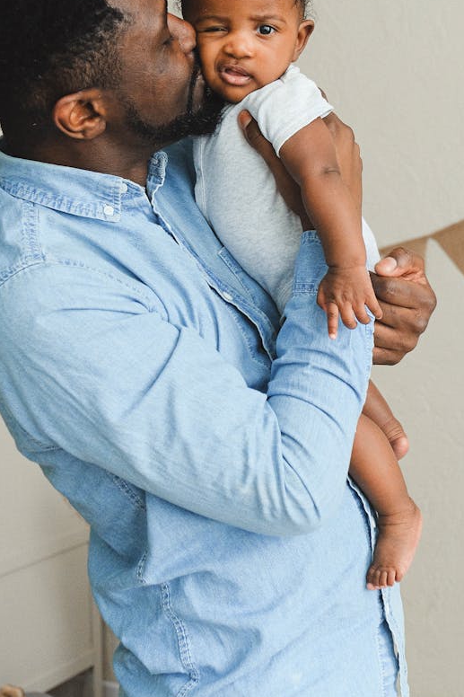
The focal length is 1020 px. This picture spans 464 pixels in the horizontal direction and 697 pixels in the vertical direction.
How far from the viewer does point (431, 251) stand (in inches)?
89.7

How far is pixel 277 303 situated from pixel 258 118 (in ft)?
0.60

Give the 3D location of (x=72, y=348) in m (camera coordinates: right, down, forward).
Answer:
(-0.12, 0.00, 0.80)

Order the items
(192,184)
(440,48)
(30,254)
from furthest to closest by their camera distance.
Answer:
(440,48)
(192,184)
(30,254)

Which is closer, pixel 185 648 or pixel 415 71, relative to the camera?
pixel 185 648

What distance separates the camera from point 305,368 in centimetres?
85

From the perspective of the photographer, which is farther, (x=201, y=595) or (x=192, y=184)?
(x=192, y=184)

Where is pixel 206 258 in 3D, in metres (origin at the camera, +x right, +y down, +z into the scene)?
(-0.02, -0.09, 0.98)

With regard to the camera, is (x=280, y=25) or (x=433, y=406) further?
(x=433, y=406)

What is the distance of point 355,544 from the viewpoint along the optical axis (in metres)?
0.95

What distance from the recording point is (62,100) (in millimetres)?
838

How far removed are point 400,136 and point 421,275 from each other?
4.39 ft

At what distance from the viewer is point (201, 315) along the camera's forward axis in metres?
0.91

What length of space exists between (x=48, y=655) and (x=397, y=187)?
4.72 ft

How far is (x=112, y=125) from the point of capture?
34.8 inches

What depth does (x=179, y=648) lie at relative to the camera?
2.98 feet

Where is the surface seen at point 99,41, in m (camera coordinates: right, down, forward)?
(-0.11, -0.25, 0.82)

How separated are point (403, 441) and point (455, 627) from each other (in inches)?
52.9

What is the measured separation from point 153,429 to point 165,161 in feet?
1.01

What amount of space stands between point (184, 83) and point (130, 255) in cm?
16

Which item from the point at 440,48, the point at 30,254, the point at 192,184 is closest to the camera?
the point at 30,254

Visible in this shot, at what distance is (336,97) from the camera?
2355mm

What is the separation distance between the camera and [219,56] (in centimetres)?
107
